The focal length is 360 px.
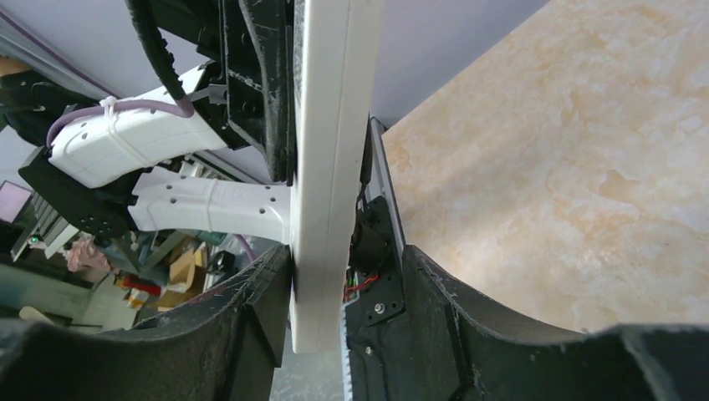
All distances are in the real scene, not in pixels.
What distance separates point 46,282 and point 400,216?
13.517 ft

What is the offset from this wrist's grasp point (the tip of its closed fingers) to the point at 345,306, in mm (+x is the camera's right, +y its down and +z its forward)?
(-9, 130, 376)

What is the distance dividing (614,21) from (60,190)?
2.120ft

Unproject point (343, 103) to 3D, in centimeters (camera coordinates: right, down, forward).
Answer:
(-0.3, -2.8, 10.1)

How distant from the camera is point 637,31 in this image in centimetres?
40.4

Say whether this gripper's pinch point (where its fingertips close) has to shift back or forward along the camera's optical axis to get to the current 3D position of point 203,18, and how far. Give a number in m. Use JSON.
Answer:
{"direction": "forward", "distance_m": 0.082}

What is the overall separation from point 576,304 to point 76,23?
767mm

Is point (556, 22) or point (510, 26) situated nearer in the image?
point (556, 22)

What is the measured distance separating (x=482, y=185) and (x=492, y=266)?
4.40 inches

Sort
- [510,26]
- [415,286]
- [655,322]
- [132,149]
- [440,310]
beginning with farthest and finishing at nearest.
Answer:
[510,26], [132,149], [655,322], [415,286], [440,310]

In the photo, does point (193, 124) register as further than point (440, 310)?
Yes

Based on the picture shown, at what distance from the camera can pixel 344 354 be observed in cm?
48.3

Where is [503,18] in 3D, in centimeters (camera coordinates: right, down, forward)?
(24.6, -30.5, 59.3)

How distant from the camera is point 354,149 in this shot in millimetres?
109

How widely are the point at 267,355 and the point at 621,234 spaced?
13.68 inches

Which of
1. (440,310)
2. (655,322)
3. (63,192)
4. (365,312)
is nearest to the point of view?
(440,310)

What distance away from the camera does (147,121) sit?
0.310 metres

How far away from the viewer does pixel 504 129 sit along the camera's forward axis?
1.559 feet

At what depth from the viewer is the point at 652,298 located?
288mm

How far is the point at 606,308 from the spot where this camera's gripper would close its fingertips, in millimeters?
279

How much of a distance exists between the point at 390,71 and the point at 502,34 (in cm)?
19.8

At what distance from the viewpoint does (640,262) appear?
0.304 meters

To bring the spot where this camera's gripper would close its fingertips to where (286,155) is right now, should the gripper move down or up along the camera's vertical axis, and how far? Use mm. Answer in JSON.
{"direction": "up", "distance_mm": 36}

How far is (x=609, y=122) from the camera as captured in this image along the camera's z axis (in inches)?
14.90

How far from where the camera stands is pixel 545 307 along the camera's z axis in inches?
13.41

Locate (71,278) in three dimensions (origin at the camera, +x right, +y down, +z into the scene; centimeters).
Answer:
(-278.2, 74.4, 350.7)

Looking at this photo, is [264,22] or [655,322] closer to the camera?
[264,22]
